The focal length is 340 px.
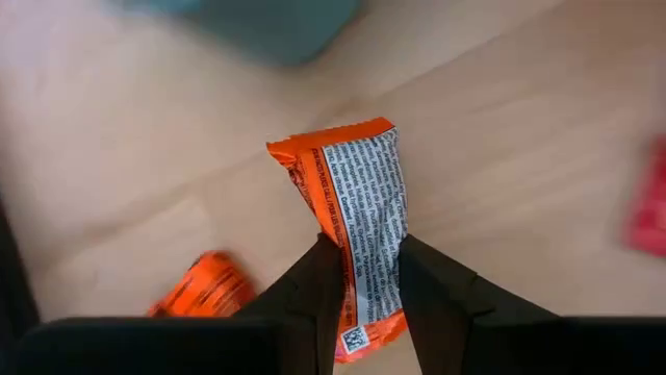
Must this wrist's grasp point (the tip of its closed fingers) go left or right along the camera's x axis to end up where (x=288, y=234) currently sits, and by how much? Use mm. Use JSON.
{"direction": "left", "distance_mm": 32}

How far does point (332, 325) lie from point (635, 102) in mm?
140

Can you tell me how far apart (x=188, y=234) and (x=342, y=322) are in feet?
0.35

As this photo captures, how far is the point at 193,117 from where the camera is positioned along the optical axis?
0.17 m

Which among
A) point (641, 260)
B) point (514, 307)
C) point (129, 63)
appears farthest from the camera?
point (129, 63)

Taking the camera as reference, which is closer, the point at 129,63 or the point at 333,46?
the point at 333,46

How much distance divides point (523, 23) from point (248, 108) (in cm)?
12.6

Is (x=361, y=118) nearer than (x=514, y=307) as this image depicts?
No

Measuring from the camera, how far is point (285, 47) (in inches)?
6.24

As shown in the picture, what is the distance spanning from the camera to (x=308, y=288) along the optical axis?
2.70 inches

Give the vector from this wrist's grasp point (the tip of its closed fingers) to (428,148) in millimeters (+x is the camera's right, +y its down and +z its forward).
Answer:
(29, -37, 34)

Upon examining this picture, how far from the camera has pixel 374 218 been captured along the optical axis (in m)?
0.10

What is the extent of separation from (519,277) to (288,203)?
0.337 feet

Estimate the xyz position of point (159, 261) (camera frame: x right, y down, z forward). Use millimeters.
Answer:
(-91, 37, 173)

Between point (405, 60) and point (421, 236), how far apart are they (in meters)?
0.08

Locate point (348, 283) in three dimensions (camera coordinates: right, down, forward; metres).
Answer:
(0.003, 0.026, 0.095)

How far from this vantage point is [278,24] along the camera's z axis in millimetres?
158

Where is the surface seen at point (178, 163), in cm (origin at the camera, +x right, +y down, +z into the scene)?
(-8.1, -1.4, 17.2)

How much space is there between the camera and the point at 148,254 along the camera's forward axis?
17.5 cm

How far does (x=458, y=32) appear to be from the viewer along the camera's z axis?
0.14 m

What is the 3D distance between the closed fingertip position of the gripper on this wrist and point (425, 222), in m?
0.04

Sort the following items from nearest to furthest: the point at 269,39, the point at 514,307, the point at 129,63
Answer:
the point at 514,307
the point at 269,39
the point at 129,63

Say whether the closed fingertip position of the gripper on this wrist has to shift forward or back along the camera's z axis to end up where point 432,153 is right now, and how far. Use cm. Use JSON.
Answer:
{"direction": "forward", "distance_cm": 3.4}

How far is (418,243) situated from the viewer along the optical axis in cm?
9.6

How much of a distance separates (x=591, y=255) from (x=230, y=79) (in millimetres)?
175

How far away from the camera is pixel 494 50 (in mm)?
139

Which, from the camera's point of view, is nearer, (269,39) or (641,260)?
(641,260)
